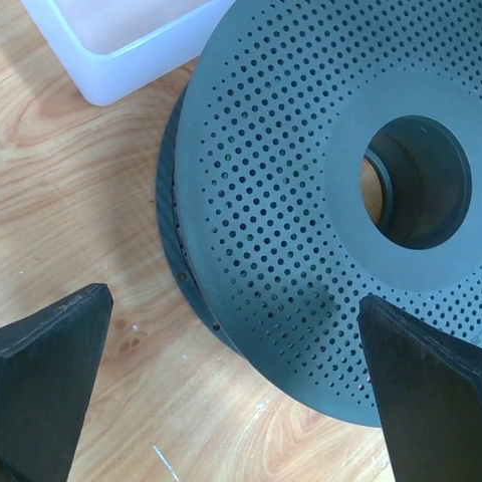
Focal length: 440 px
Prompt: Is the pixel column number of the black perforated plastic spool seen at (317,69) higher than that of the image's centre column?
Response: yes

Prompt: Where should a robot be, right or left of the black perforated plastic spool, to push it away from the side edge of the picture it's nearest?
Response: right

